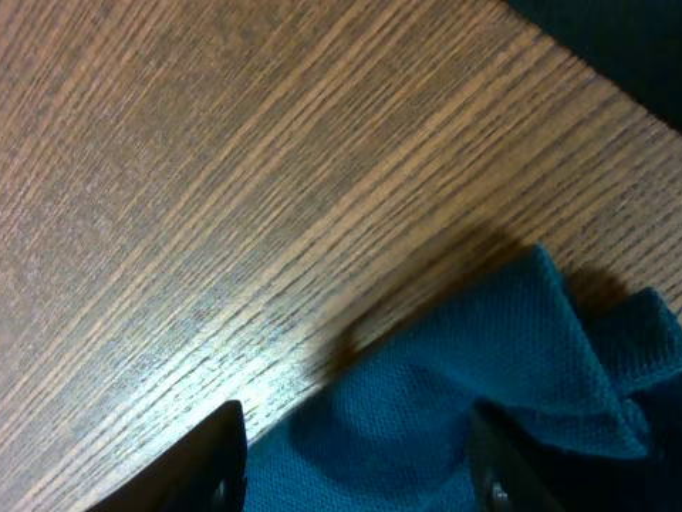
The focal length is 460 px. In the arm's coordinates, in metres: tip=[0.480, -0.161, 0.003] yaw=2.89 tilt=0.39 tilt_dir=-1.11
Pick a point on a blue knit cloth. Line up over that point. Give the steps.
Blue knit cloth: pixel (591, 381)
Spot straight below the gripper: (375, 408)
Offset right in the image ≈ 0.042 m
Offset up in the image ≈ 0.014 m
Image right, in the arm's axes = (cos(yaw), sin(yaw)) = (cos(2.89), sin(2.89)) = (-0.969, 0.249)
Image up, in the arm's axes = (-sin(yaw), cos(yaw)) = (-0.249, -0.969)
Move = offset right × image right + offset up × image up = 0.042 × (-0.969, 0.249) + 0.014 × (-0.249, -0.969) = (-0.044, -0.003) m
New position = tip + move = (0.480, -0.161) + (-0.044, -0.003) = (0.436, -0.164) m
Distance to move = √((-0.044)² + (-0.003)²) = 0.044 m
Lined up before the move (within 0.02 m)? 0.044 ≥ 0.02, so no
